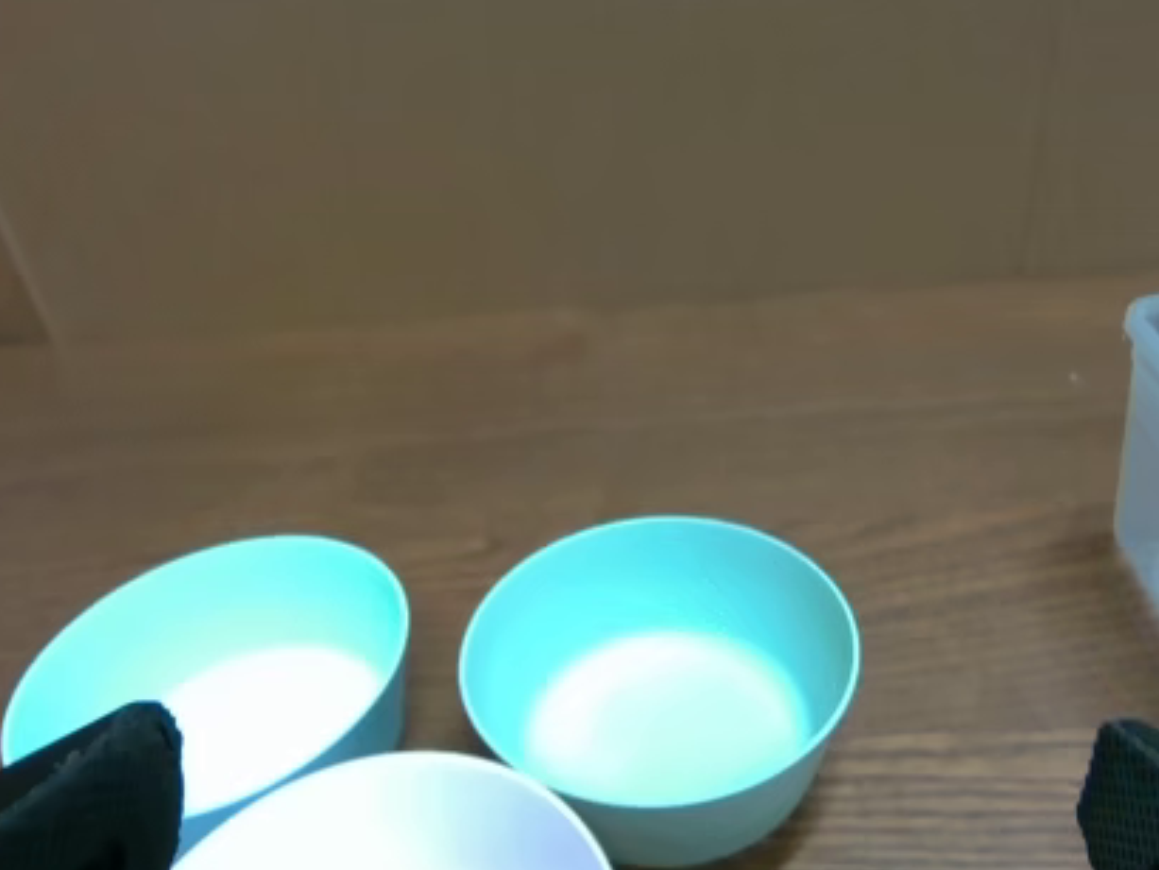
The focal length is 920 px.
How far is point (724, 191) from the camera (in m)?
0.575
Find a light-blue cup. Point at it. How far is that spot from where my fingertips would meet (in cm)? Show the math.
Where the fingertips would meet: at (632, 751), depth ≈ 9.5 cm
Light-blue cup: at (658, 647), depth ≈ 33.2 cm
Ahead = object depth - fingertip depth = 33.2 - 9.5 = 23.7 cm
Right of the fingertips ≈ 0.7 cm
Down from the fingertips ≈ 4.6 cm
Total distance = √(ahead² + right² + down²) = √(23.7² + 0.7² + 4.6²) = 24.2 cm
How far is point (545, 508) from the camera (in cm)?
42.2
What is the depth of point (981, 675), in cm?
31.7
